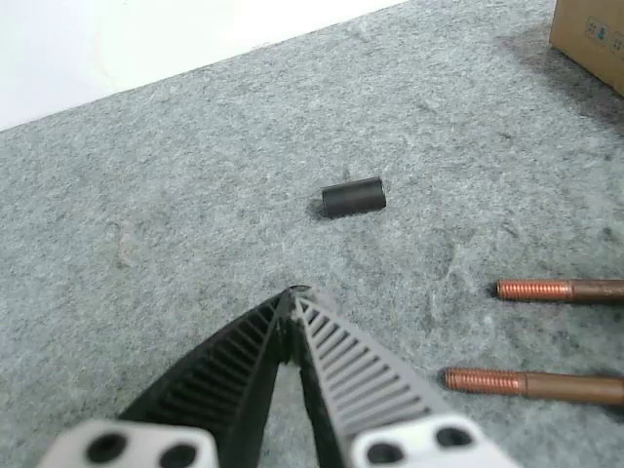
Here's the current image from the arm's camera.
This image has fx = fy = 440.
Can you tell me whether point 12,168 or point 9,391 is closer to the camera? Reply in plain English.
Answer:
Point 9,391 is nearer the lens.
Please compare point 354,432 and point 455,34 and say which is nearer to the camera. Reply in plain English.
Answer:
Looks like point 354,432.
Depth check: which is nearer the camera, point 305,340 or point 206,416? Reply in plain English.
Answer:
The nearer one is point 206,416.
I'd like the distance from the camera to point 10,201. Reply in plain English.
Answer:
About 344 millimeters from the camera.
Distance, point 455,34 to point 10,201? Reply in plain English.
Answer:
approx 376 millimeters
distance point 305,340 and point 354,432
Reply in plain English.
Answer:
About 33 millimeters, straight-line.
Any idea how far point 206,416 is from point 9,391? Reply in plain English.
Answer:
About 203 millimeters, straight-line.
